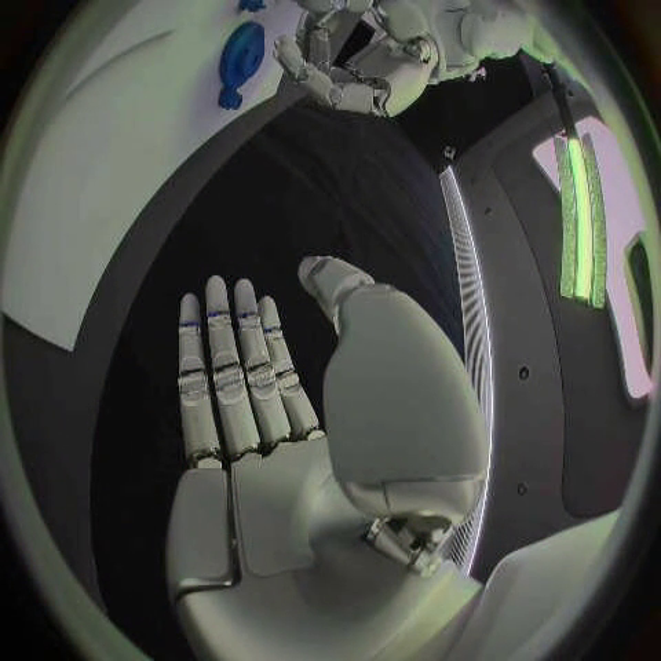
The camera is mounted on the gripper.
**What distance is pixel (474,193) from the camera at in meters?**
Along the camera's viewing axis, pixel (474,193) is 1.6 metres out.

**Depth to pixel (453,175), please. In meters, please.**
From the lens, pixel (453,175) is about 1.8 metres away.

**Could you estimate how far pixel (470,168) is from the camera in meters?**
Pixel (470,168) appears at a camera distance of 1.6 metres.

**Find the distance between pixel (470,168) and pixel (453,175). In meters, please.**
The distance from pixel (470,168) to pixel (453,175) is 0.3 metres.

